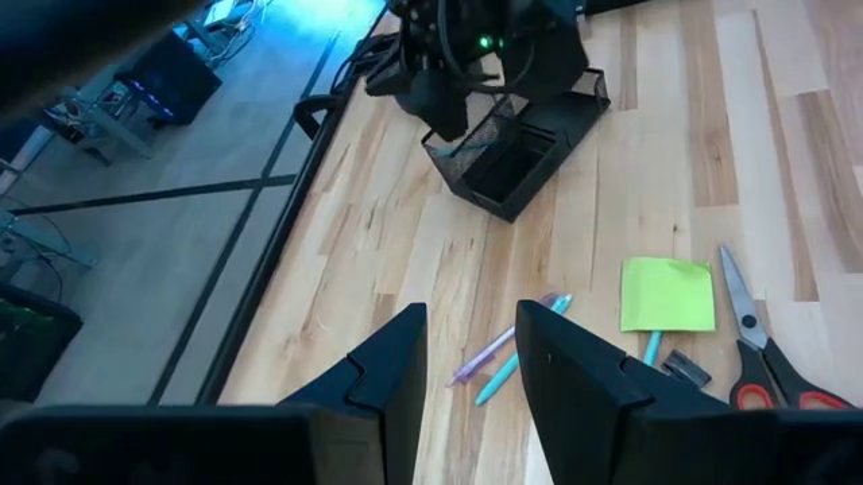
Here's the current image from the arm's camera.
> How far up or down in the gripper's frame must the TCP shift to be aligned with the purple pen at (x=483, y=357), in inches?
Move 7.9 in down.
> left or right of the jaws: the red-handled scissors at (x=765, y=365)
That's right.
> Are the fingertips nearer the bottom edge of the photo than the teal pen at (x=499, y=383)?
No.
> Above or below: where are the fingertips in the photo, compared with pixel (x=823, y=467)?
In the photo, the fingertips are above pixel (x=823, y=467).
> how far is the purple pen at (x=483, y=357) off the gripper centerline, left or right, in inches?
Approximately 1.5 in right.
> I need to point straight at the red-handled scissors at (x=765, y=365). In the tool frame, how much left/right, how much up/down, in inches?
Shift 9.8 in right and 5.8 in down.
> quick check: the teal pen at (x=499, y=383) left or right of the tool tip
Right, that's it.
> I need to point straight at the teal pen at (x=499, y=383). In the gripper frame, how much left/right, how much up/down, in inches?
You'd move 2.0 in right and 8.3 in down.
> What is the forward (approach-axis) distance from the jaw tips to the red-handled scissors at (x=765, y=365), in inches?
Around 7.5 in forward.
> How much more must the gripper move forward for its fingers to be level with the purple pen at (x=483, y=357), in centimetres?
Around 28.0 cm forward.
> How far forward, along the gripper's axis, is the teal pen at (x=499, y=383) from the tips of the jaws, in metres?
Roughly 0.254 m ahead of the tips.
